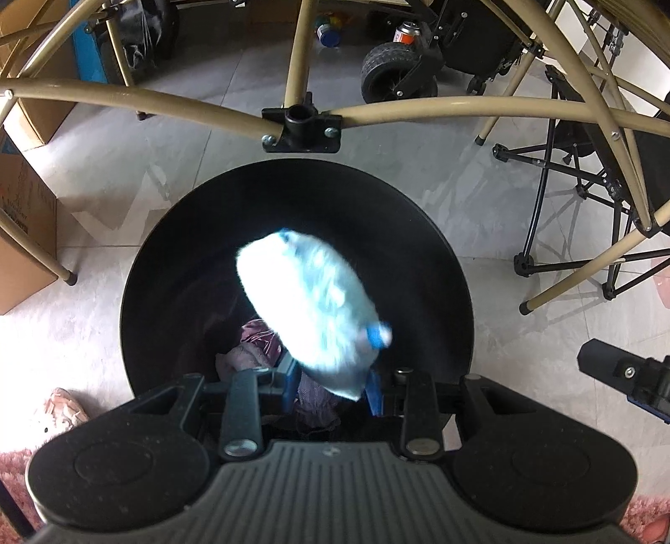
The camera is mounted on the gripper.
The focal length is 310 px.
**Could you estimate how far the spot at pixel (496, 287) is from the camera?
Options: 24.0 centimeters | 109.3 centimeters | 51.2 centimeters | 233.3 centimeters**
51.2 centimeters

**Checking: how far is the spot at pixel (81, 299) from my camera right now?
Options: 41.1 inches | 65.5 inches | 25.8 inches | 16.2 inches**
16.2 inches

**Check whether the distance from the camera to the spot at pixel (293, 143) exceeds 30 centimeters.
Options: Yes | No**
No

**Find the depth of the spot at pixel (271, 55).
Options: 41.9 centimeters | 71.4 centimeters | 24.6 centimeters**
71.4 centimeters

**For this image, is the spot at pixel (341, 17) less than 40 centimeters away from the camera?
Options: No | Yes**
No

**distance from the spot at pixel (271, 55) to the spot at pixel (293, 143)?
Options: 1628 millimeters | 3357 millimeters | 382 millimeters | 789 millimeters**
789 millimeters

